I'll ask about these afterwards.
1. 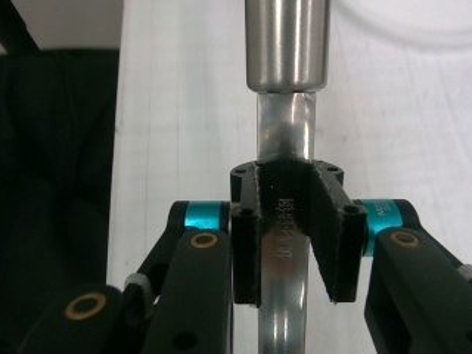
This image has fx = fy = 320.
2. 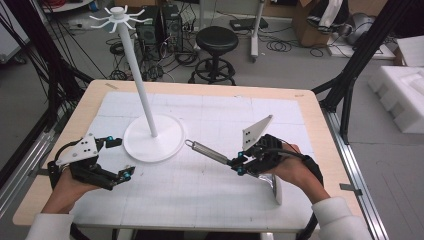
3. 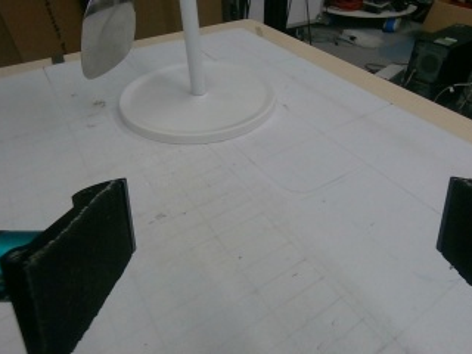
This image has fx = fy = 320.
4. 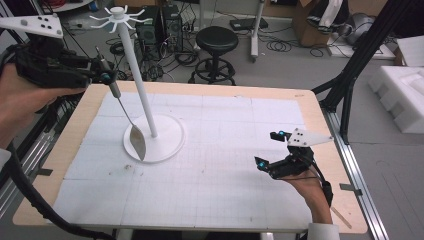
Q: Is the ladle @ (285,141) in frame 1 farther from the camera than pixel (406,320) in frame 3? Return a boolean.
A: False
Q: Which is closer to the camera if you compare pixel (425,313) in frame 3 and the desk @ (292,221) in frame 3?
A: pixel (425,313) in frame 3
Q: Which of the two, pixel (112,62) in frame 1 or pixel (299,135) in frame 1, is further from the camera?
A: pixel (112,62) in frame 1
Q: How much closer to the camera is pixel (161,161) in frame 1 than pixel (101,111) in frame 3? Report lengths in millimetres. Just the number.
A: 179
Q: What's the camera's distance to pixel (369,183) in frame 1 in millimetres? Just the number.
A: 235
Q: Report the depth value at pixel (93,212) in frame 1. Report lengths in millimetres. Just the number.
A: 359
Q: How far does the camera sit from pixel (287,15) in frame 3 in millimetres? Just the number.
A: 1605
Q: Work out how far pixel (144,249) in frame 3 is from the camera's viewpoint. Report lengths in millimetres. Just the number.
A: 260
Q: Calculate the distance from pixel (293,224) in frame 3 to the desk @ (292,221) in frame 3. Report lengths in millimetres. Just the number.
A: 4
